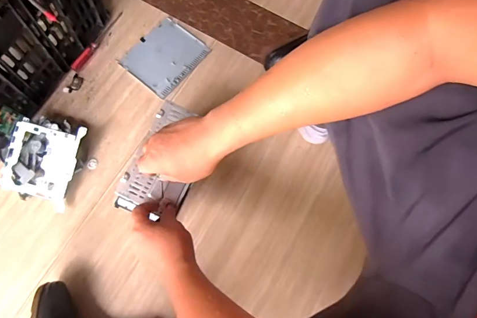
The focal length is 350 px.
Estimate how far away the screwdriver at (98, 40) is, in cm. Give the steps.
Edges: (121, 11), (73, 70)
Physical span parallel to the image plane ≈ 18.9 cm
Span in pixels = √((121 − 73)² + (70 − 11)²) = 76 px
Depth = focal length × physical span ÷ span in pixels = 350 × 18.9 ÷ 76 = 87.0 cm
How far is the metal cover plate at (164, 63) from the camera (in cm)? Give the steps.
Edges: (187, 30), (140, 81)
Physical span parallel to the image plane ≈ 17.3 cm
Span in pixels = √((187 − 140)² + (81 − 30)²) = 69 px
Depth = focal length × physical span ÷ span in pixels = 350 × 17.3 ÷ 69 = 87.8 cm
